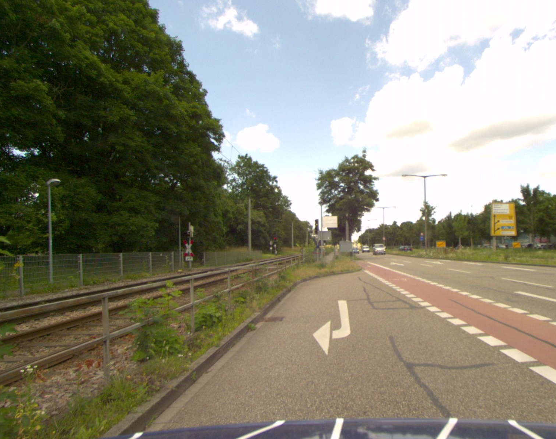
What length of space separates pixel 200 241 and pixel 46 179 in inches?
534

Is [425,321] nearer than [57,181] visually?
Yes

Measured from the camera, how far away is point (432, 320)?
661 cm

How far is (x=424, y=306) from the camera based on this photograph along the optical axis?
8.19 m

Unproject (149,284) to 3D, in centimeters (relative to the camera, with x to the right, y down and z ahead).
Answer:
(-540, 288, 1583)

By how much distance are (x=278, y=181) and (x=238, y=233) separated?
48.5 ft

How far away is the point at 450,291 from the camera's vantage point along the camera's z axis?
10215 millimetres

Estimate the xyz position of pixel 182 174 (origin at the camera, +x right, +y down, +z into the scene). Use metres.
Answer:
(-6.27, -3.06, 25.48)

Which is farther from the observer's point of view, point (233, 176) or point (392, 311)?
point (233, 176)

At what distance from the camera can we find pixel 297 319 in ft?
25.7

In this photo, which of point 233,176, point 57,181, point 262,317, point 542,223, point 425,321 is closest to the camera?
point 425,321

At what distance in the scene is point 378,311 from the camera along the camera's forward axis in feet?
26.6

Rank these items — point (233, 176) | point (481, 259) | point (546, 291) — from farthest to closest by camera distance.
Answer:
point (233, 176) > point (481, 259) > point (546, 291)

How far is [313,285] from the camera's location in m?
14.5

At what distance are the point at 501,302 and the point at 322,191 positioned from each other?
32469 millimetres

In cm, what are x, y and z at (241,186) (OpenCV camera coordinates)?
(-622, -621, 6798)

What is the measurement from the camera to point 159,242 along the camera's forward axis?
28411 millimetres

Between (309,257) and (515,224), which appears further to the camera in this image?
(515,224)

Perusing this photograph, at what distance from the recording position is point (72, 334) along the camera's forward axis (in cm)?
736

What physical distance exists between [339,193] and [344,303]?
104 feet

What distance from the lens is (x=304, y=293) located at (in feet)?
39.7

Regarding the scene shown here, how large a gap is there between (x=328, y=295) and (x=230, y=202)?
48.3 metres

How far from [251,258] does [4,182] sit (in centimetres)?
2544
